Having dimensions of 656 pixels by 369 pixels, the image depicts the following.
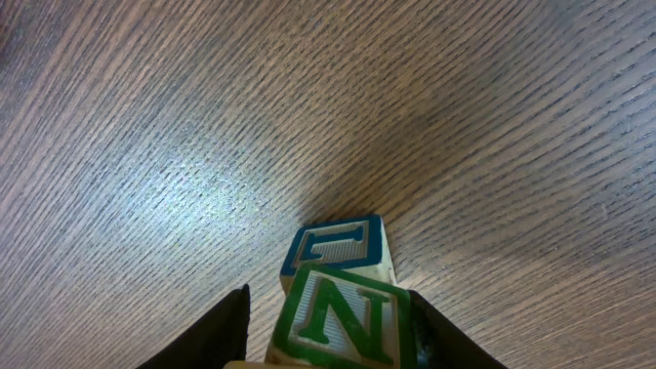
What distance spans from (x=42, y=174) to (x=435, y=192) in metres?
0.148

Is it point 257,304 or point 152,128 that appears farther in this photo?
point 257,304

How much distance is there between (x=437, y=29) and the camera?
93mm

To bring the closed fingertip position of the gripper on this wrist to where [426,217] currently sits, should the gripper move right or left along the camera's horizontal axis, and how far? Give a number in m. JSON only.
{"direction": "right", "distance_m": 0.035}

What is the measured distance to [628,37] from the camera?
8.7 centimetres

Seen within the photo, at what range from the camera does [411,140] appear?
0.343 feet

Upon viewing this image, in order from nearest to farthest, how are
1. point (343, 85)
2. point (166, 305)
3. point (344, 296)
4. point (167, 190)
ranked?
point (344, 296) → point (343, 85) → point (167, 190) → point (166, 305)

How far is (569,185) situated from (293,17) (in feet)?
0.323

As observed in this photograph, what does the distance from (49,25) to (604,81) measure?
17.0cm

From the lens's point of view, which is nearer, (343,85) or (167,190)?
(343,85)

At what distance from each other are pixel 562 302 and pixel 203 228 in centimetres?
13.4

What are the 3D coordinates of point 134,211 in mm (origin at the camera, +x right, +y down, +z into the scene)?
(-74, 11, 129)

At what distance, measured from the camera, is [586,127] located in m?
0.096

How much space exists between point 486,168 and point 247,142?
0.255 ft

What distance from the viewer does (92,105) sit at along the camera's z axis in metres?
0.115

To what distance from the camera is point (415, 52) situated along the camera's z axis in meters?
0.096

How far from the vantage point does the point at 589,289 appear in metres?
0.114

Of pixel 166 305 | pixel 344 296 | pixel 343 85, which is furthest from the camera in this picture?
pixel 166 305

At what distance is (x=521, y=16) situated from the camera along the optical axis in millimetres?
89

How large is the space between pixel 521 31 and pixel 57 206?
6.89 inches

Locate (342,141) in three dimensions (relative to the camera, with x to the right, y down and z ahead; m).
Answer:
(0.006, -0.013, 0.108)

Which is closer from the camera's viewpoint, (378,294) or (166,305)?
(378,294)

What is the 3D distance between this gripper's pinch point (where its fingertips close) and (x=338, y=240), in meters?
0.020

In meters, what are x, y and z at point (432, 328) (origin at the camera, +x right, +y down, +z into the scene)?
(0.023, 0.031, 0.070)

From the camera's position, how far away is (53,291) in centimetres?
15.1

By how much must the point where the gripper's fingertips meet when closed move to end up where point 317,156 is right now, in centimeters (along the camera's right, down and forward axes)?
(-0.2, -4.4, 1.6)

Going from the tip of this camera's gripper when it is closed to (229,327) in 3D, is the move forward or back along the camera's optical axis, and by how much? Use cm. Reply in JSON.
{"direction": "back", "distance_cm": 1.8}
